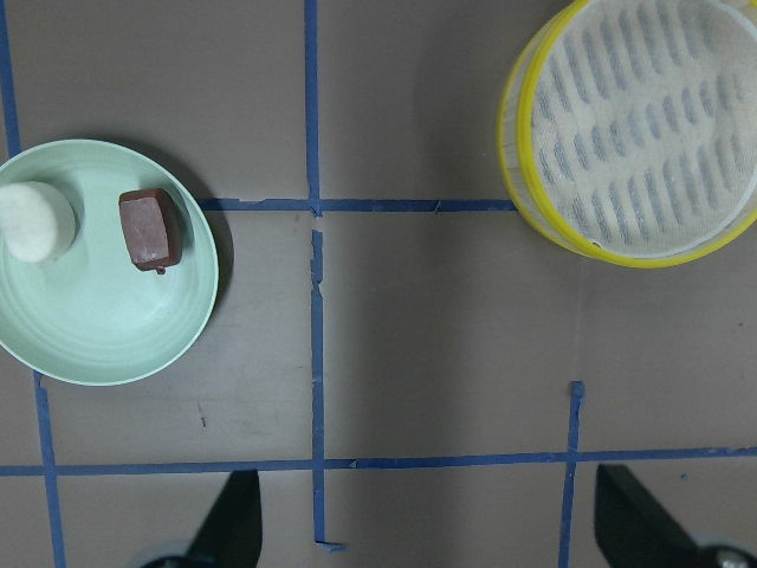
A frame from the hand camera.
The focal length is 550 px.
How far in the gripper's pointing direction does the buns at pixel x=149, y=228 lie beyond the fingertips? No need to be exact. 27 cm
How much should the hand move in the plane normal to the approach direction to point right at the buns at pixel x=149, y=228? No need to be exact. Left: 19 cm, up: 7 cm
